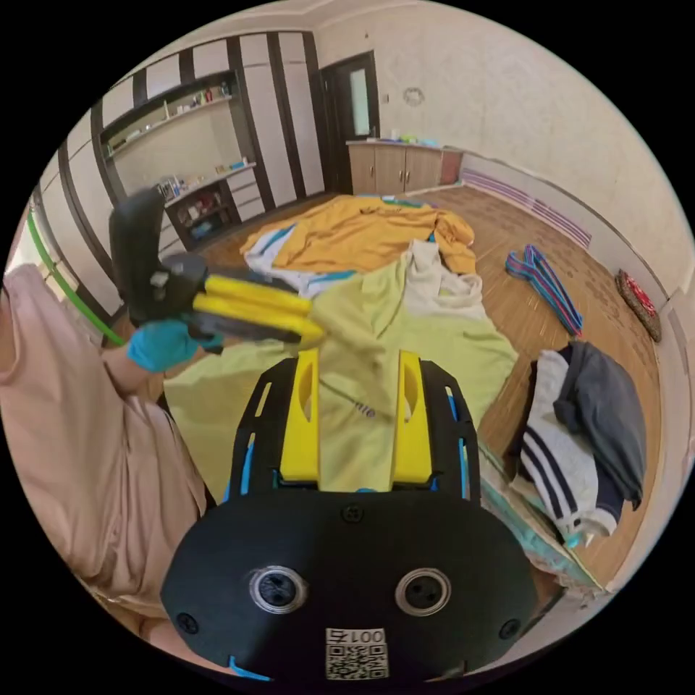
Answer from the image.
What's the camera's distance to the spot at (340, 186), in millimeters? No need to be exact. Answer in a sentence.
Looking through the camera, the spot at (340, 186) is about 2559 millimeters away.
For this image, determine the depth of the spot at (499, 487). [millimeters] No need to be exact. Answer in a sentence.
In this image, the depth of the spot at (499, 487) is roughly 269 millimeters.
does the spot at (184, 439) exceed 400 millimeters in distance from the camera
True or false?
False
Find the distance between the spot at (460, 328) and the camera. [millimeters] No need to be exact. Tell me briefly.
The spot at (460, 328) sits 422 millimeters from the camera.
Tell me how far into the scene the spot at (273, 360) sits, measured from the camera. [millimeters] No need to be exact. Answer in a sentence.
The spot at (273, 360) appears at a camera distance of 373 millimeters.
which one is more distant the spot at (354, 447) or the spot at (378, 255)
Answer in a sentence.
Of the two, the spot at (354, 447) and the spot at (378, 255), the farther is the spot at (378, 255).
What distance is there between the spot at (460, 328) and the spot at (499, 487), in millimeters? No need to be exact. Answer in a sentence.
The estimated distance from the spot at (499, 487) to the spot at (460, 328) is 348 millimeters.
